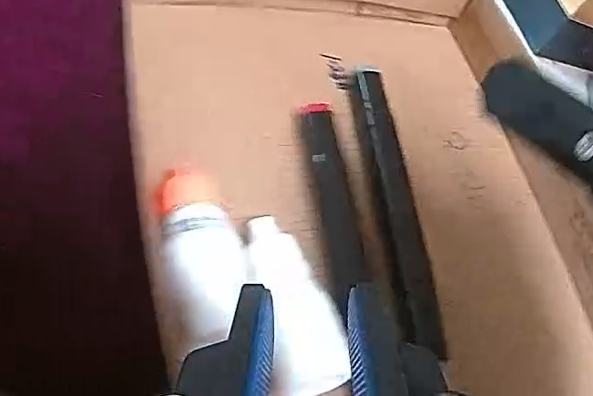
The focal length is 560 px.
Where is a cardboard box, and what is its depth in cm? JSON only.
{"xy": [237, 34], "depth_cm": 27.0}
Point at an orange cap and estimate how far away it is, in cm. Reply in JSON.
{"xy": [187, 186], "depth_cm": 19.3}
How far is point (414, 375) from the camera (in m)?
0.088
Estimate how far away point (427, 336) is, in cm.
19.5
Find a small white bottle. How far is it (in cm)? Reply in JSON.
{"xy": [313, 363], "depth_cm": 17.2}
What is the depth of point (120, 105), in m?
0.227
